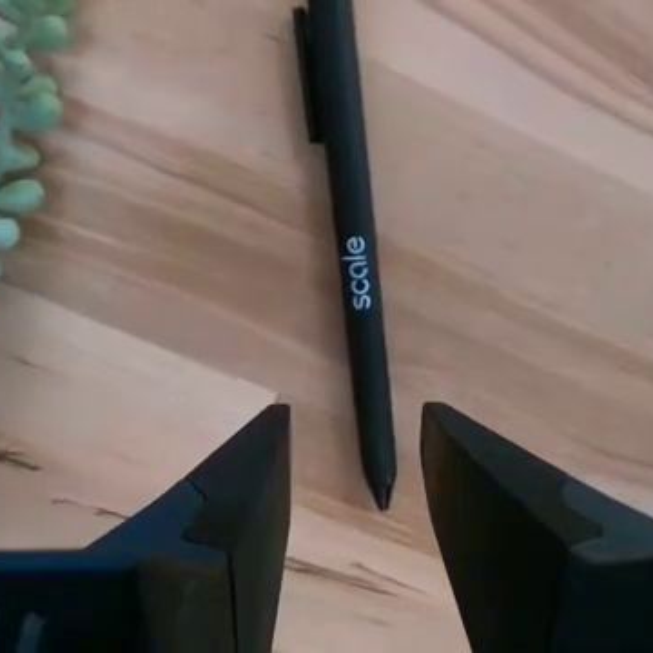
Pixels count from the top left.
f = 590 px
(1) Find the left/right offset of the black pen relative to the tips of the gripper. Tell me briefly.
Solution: Close to 7 millimetres right.
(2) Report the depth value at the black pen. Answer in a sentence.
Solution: It's roughly 159 millimetres from the lens.
